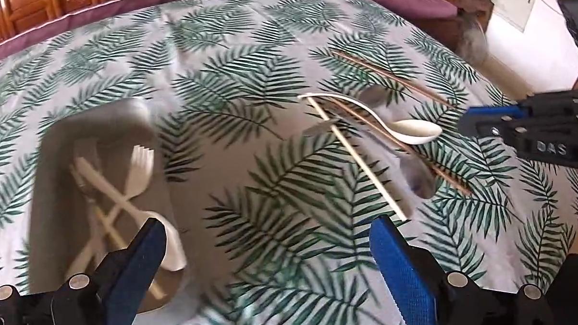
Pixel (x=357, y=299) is 0 cm above the work surface.
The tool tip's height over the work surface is 11 cm.
